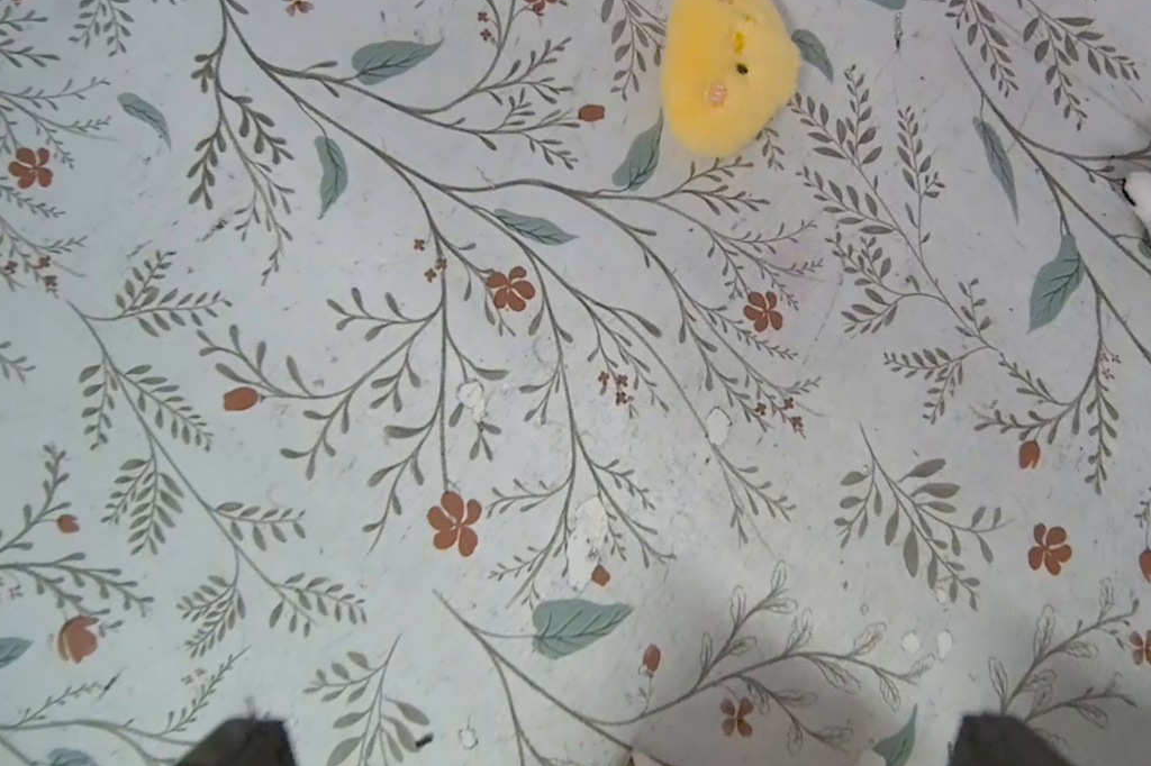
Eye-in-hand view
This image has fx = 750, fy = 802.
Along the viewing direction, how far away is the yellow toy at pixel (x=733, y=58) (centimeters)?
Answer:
Maybe 25.4 centimetres.
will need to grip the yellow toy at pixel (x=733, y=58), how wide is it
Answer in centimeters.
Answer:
I'd say 4.8 centimetres.
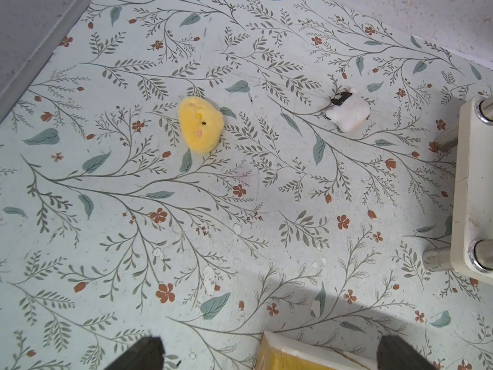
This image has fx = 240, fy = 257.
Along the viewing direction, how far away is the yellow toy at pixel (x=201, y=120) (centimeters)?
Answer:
Maybe 26.1 centimetres.
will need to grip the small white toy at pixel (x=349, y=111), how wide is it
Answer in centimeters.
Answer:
I'd say 4.5 centimetres.
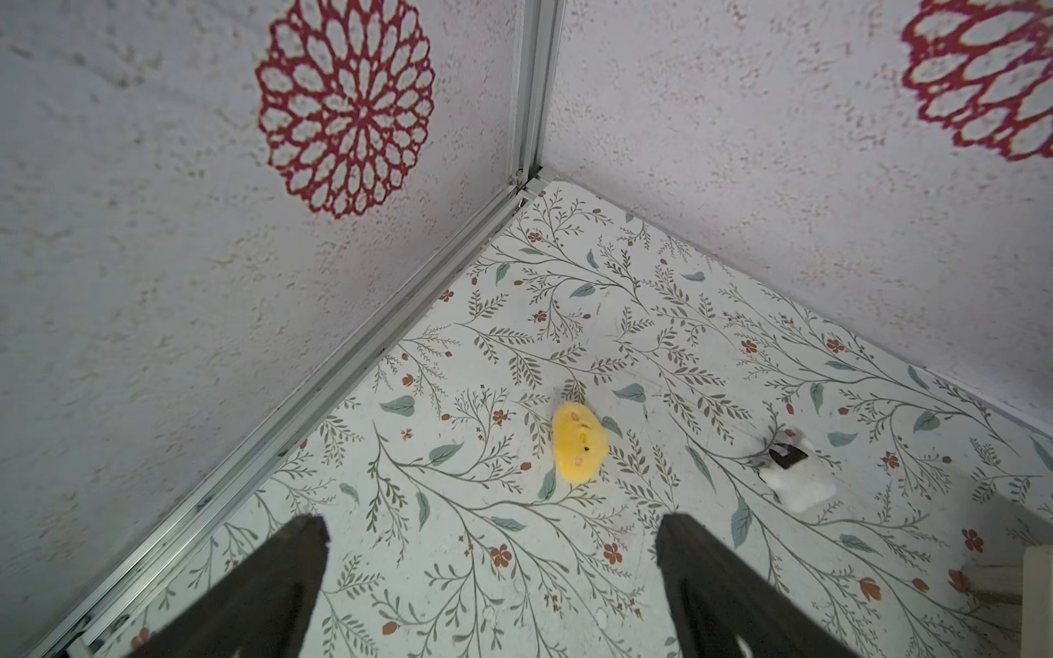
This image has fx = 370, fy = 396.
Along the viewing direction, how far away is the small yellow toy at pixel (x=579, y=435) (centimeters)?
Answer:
Maybe 31.2 centimetres.
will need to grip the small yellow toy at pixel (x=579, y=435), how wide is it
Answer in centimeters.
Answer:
I'd say 4.7 centimetres.
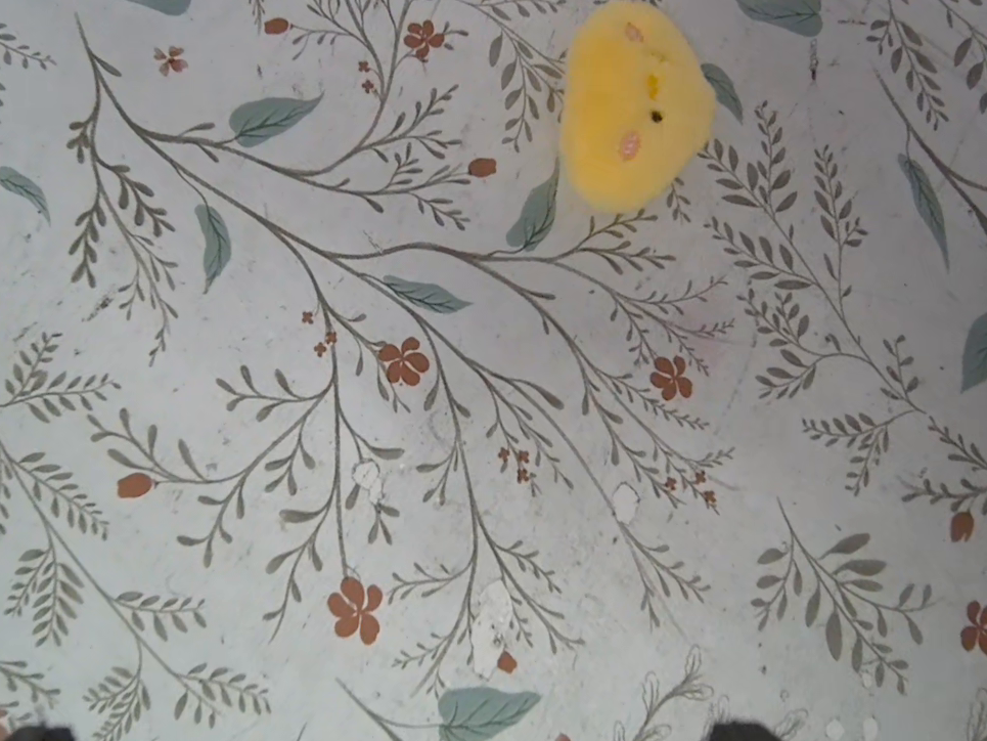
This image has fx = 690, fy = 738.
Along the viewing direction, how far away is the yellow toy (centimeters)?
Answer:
Maybe 20.9 centimetres.
